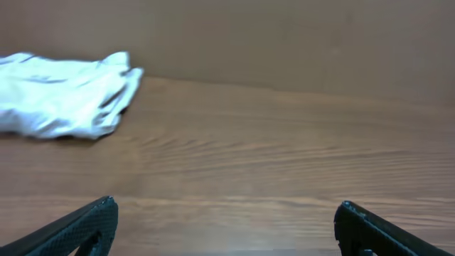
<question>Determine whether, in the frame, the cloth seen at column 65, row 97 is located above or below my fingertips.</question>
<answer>above</answer>
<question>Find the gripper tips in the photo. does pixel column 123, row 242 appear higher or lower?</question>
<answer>lower</answer>
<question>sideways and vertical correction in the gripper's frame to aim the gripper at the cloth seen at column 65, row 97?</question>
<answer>left by 25.0 cm, down by 3.9 cm</answer>
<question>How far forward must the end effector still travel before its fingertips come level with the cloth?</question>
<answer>26.6 cm</answer>
